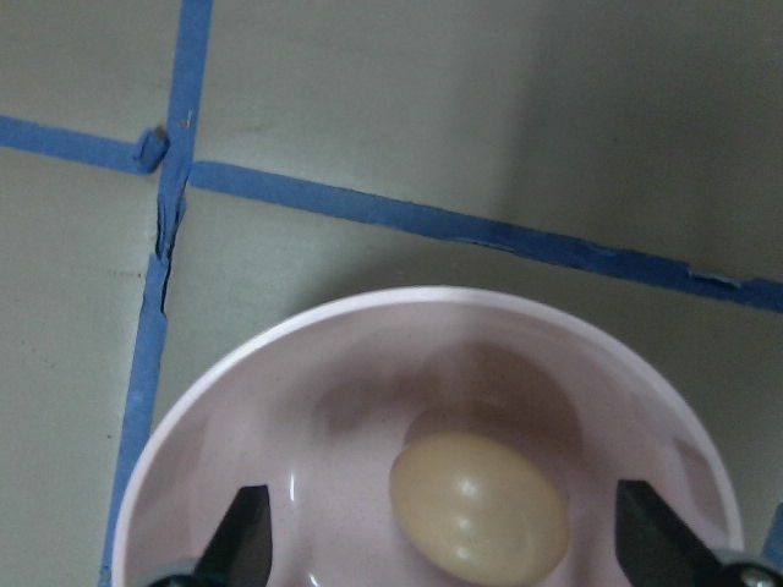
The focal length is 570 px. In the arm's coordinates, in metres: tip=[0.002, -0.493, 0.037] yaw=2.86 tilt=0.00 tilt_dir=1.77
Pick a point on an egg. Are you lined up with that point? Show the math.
Egg: at (478, 506)
Going straight down, the gripper lands at: (436, 481)
Error right in the image ≈ 0.012 m
Error up in the image ≈ -0.007 m
Image right, in the arm's axes = (cos(yaw), sin(yaw)) = (cos(2.86), sin(2.86)) = (-0.961, 0.278)
Image up, in the arm's axes = (-sin(yaw), cos(yaw)) = (-0.278, -0.961)
Move = error right × image right + error up × image up = 0.012 × (-0.961, 0.278) + (-0.007) × (-0.278, -0.961) = (-0.010, 0.010) m
Goal = tip + move = (0.002, -0.493) + (-0.010, 0.010) = (-0.008, -0.483) m
Distance to move = √((-0.010)² + 0.010²) = 0.014 m
Lined up (within 0.02 m)? 0.014 < 0.02, so yes
